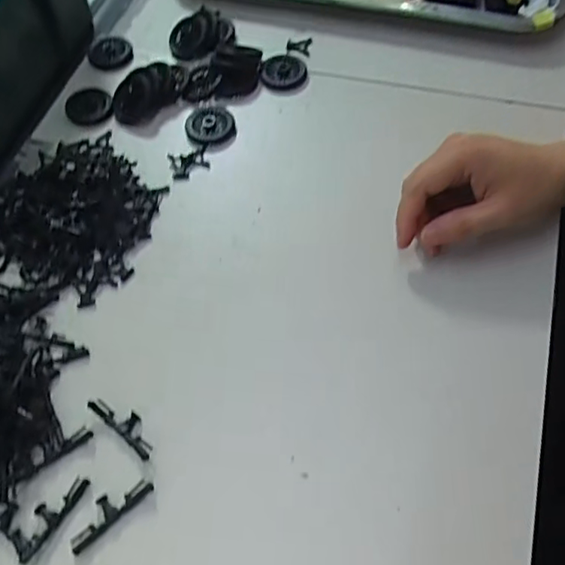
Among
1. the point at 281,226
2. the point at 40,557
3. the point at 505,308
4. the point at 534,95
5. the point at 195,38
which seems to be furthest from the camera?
the point at 195,38

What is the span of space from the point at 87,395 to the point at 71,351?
0.036 metres

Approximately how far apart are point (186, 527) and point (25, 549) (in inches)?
3.22

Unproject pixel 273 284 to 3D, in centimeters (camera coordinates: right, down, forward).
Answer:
(-0.6, 0.1, 38.0)

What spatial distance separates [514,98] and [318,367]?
264 mm

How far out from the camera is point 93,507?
31.2 centimetres

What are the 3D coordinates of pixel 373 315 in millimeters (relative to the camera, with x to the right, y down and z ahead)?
(57, 21, 363)

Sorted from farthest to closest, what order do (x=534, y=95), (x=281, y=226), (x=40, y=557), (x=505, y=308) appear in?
(x=534, y=95), (x=281, y=226), (x=505, y=308), (x=40, y=557)

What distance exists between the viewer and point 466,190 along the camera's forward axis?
35.6cm

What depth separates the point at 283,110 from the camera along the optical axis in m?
0.457

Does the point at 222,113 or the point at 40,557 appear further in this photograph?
the point at 222,113

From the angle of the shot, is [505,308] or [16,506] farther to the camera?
[505,308]

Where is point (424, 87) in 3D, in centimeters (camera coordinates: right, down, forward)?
(11.2, -15.3, 46.1)

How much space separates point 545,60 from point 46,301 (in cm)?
41.0

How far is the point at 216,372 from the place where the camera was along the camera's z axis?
1.153 ft

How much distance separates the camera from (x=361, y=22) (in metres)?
0.487

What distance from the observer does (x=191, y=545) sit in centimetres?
31.1

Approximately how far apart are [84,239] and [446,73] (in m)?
0.303

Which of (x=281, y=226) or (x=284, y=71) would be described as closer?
(x=281, y=226)

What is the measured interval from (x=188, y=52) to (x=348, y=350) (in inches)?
11.48

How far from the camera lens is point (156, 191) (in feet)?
1.383

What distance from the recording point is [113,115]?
1.512 ft

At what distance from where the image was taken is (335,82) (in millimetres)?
474
